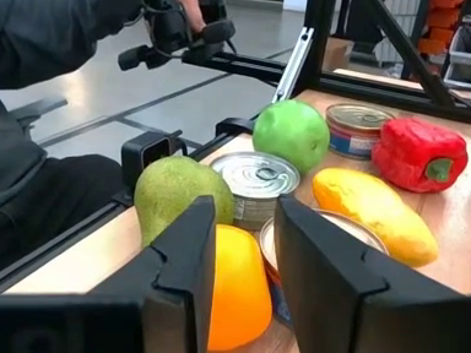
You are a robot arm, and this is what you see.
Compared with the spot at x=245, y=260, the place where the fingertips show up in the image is higher.
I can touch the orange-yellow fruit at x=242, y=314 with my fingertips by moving 1.0 centimeters right, 10.5 centimeters down and 7.2 centimeters forward.
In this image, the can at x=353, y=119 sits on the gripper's right.
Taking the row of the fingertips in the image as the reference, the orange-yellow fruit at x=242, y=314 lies below it.
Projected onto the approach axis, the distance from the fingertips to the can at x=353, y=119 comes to 37.1 centimeters.
